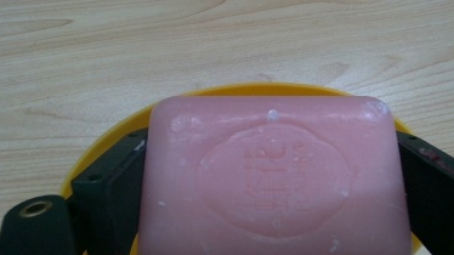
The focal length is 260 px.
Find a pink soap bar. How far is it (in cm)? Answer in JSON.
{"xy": [274, 196], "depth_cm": 7.0}
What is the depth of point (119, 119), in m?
0.149
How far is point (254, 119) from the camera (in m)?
0.074
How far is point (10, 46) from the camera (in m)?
0.158
